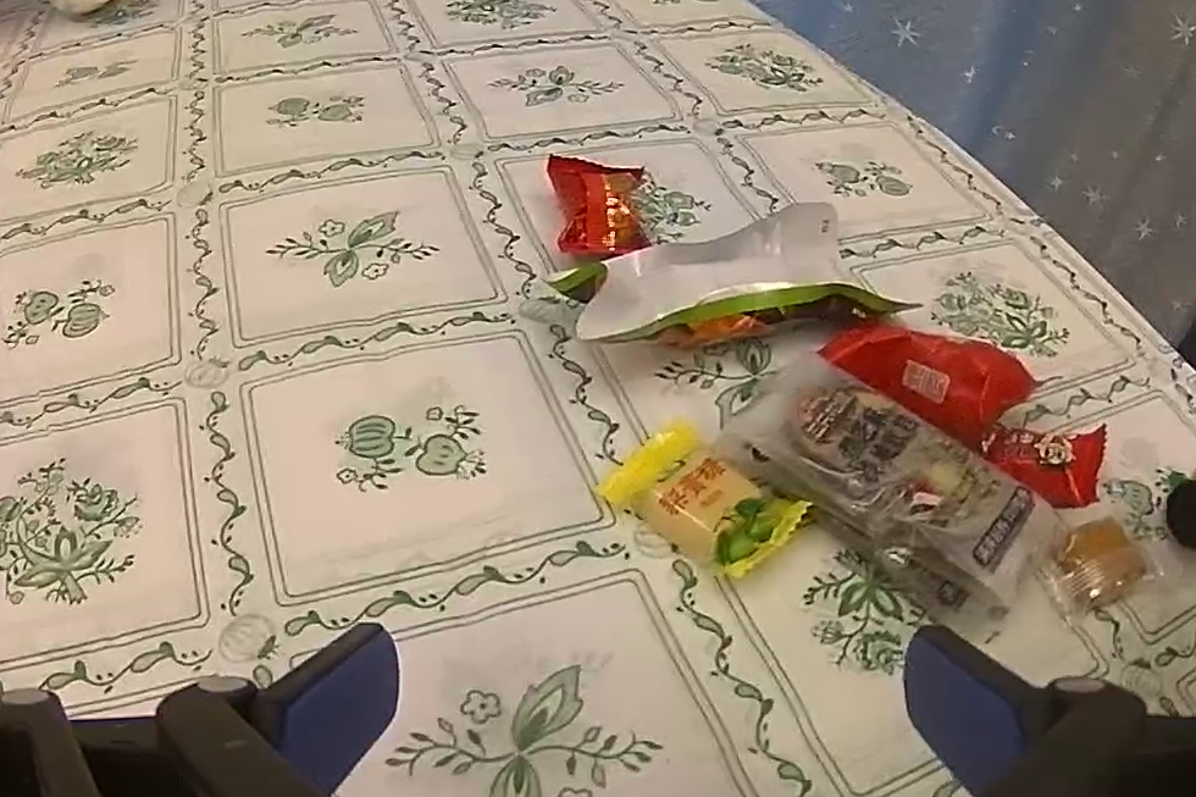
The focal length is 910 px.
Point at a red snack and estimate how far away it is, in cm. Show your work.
Location: (953, 385)
Opposite edges: (860, 325), (1006, 410)
Apparent size = sqrt((1006 - 860)^2 + (410 - 325)^2) = 169 px
Physical size: about 4.8 cm
Depth = focal length * physical size / apparent size = 910 * 4.8 / 169 = 25.8 cm
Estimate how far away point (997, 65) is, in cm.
85.4
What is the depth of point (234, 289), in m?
0.262
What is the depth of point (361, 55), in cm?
36.8
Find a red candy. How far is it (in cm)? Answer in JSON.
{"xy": [1061, 466], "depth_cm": 22.8}
